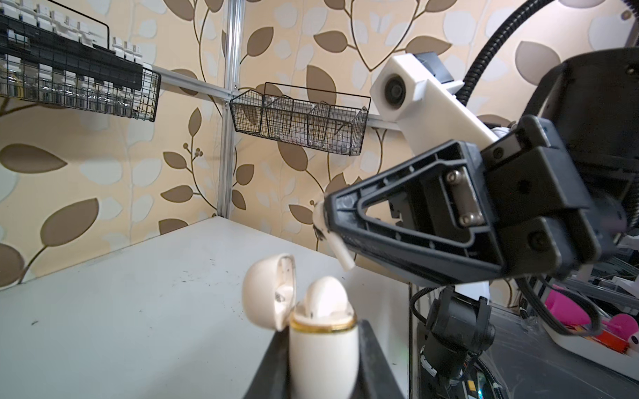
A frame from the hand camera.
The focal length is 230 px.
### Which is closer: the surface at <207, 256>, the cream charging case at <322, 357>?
the cream charging case at <322, 357>

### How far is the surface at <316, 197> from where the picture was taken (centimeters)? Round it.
80 cm

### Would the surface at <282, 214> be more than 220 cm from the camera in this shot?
nope

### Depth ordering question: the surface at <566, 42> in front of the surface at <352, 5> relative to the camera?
yep

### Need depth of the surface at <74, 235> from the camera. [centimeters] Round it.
53 cm

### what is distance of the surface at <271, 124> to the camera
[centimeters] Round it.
75 cm

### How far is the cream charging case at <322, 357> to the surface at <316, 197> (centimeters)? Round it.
74 cm

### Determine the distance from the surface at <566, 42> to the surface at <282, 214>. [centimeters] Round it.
86 cm

